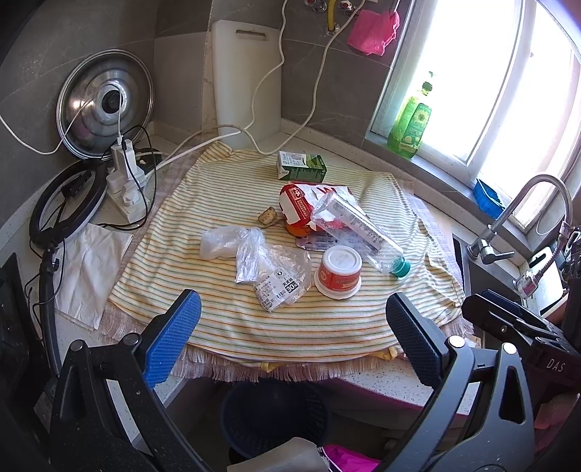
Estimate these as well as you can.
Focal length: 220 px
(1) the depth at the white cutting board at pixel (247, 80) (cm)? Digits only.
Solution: 46.9
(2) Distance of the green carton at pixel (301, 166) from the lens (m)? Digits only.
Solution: 0.482
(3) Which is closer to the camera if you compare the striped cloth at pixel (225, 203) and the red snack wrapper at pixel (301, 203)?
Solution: red snack wrapper
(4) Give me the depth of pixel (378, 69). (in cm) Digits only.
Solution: 45.8
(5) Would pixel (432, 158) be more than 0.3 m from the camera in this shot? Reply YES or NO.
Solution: YES.
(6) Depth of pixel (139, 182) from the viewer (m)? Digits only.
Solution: 0.334
